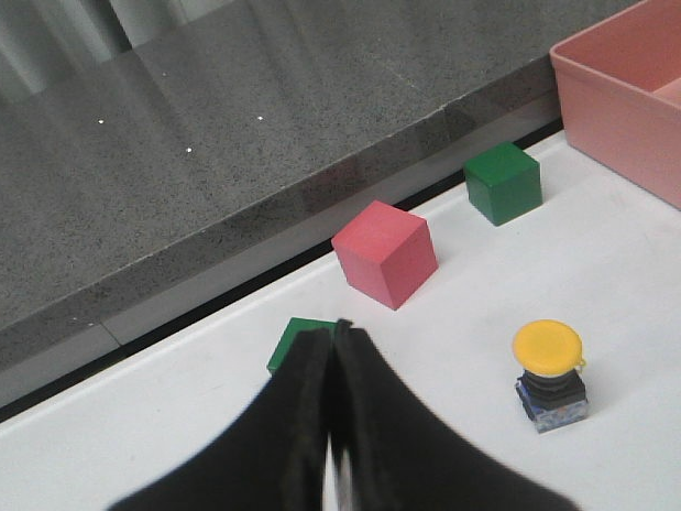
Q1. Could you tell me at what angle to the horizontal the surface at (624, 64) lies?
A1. Approx. 90°

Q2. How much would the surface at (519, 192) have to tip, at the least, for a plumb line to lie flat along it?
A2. Approx. 0°

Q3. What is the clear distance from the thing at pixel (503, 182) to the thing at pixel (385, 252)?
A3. Approx. 6 cm

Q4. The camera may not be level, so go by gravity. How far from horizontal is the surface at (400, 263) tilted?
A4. Approx. 90°

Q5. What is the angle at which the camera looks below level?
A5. Approx. 42°

